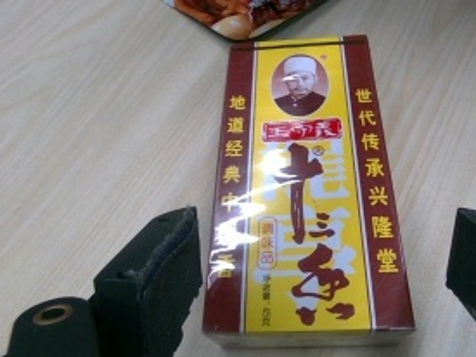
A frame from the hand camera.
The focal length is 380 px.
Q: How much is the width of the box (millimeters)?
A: 56 millimetres
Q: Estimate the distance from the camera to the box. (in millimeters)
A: 122 millimetres
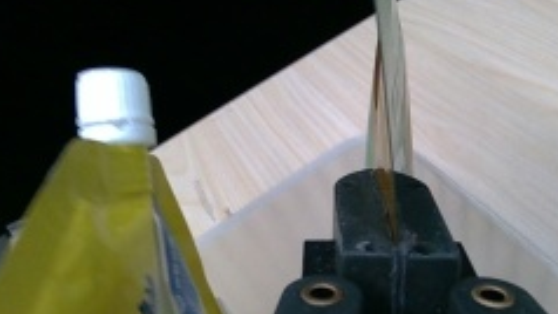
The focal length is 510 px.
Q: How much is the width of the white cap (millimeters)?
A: 20 millimetres
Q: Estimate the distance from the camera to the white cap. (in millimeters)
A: 142 millimetres
